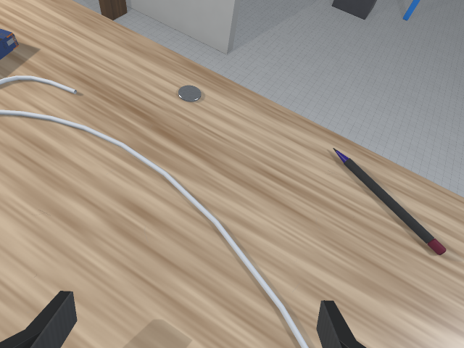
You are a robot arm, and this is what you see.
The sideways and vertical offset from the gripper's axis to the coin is 2.4 centimetres left and 7.8 centimetres up.
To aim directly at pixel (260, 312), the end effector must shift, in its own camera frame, down.
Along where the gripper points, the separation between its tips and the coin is 18.2 centimetres.
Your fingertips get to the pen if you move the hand 13.9 centimetres right, 0.0 centimetres up and 10.9 centimetres forward.
